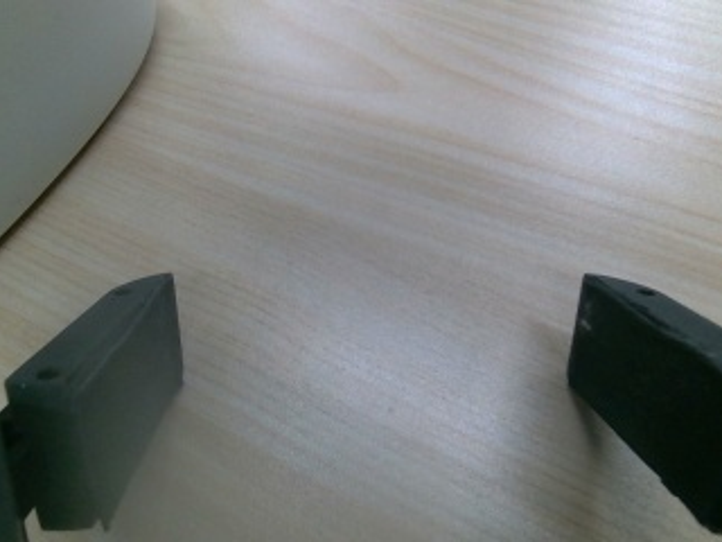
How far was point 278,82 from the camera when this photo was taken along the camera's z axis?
0.154 meters

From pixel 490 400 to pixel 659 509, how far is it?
0.125ft

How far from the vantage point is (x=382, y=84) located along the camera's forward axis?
0.154m

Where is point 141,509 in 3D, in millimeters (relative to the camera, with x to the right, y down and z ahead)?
(-46, 50, 100)

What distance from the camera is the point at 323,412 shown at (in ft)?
0.358

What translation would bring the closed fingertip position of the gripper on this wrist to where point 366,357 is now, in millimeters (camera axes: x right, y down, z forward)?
(-1, 14, 2)

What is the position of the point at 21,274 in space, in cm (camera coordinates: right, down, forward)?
(-8.9, 0.1, 12.3)

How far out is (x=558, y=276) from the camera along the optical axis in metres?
0.126

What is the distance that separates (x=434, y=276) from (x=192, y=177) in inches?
2.88

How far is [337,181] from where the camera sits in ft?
0.451

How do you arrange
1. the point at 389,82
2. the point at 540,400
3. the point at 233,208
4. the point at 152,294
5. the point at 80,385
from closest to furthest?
the point at 80,385 < the point at 152,294 < the point at 540,400 < the point at 233,208 < the point at 389,82

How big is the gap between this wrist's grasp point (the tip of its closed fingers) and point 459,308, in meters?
0.024

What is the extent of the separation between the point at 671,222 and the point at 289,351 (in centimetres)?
10.6

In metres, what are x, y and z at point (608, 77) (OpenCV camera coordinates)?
(0.078, -0.061, 0.159)

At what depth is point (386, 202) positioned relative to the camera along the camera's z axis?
0.441 feet

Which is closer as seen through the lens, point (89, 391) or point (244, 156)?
point (89, 391)

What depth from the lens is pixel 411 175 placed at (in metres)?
0.139

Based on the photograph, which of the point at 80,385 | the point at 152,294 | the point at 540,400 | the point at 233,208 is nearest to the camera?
the point at 80,385

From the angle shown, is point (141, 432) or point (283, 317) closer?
point (141, 432)

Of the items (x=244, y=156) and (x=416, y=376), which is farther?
(x=244, y=156)

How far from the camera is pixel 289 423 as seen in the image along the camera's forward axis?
108 millimetres

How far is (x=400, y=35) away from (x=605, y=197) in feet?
0.277

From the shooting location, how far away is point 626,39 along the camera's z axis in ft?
0.550

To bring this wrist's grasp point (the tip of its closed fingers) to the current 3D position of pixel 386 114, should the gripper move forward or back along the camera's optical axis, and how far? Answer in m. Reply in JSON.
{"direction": "forward", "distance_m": 0.036}

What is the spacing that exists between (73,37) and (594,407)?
0.156 meters

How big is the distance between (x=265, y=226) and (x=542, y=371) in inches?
3.04

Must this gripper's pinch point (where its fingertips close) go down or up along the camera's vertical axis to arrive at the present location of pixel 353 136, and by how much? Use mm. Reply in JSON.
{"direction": "up", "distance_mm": 46}
